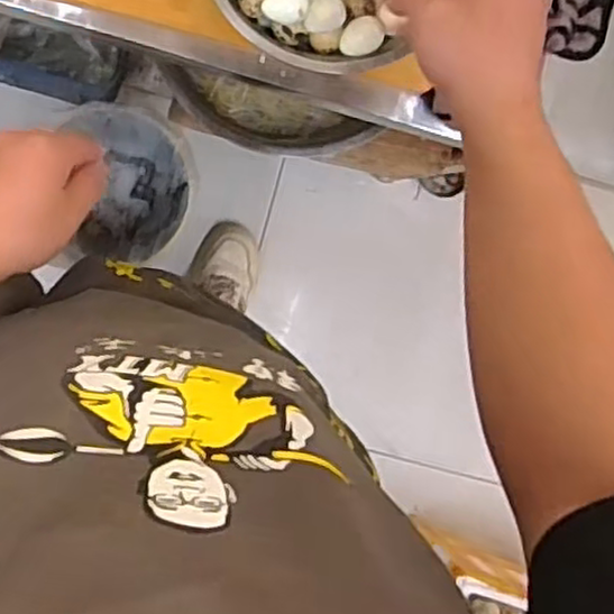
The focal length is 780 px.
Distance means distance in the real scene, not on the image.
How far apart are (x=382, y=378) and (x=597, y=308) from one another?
3.308 ft

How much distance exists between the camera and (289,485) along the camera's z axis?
0.307m

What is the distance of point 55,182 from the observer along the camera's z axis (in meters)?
0.437

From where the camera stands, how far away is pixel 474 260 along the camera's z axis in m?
0.439

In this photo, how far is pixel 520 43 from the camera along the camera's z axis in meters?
0.412

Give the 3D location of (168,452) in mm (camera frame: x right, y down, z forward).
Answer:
(-57, 57, 317)

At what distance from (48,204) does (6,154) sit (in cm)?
3.8

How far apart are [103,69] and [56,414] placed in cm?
70.4

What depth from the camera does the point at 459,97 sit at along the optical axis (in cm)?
41.8

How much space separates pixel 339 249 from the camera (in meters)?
1.402

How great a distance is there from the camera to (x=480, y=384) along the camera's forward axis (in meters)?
0.437

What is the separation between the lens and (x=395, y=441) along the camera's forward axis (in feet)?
4.509

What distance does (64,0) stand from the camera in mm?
522

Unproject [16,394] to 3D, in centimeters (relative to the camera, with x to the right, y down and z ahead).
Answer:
(-12.9, 3.8, 33.5)

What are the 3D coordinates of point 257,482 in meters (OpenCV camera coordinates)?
(-0.021, 0.065, 0.307)
